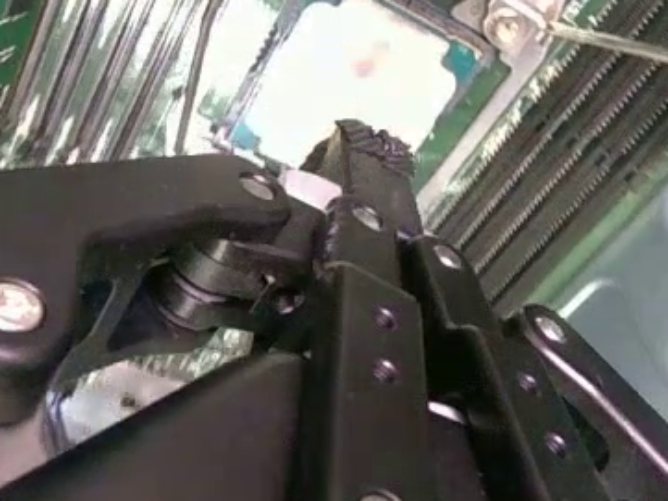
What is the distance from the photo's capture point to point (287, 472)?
2.85 inches

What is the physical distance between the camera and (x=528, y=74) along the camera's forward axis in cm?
18.7

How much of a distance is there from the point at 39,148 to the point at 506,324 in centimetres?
13.7

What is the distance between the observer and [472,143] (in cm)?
19.9

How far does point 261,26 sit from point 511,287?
0.110m

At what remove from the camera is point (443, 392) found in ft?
0.341

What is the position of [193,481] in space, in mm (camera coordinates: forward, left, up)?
(66, 13, -21)

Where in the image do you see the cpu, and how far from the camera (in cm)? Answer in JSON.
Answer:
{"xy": [341, 76], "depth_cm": 18.1}

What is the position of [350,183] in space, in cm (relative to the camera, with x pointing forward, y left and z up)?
(13.8, -0.3, 1.3)

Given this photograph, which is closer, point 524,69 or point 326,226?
point 326,226

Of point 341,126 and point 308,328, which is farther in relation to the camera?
point 341,126

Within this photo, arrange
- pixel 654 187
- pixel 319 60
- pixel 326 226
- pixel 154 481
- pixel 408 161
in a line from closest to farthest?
pixel 154 481 < pixel 326 226 < pixel 408 161 < pixel 319 60 < pixel 654 187

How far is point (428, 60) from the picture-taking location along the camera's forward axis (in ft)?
0.587

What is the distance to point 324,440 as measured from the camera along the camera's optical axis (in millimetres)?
70

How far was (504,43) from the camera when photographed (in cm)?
17.8

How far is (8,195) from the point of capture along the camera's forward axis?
3.17 inches

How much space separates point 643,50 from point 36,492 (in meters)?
0.171

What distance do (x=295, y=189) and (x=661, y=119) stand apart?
4.48 inches

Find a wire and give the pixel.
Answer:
(665, 52)
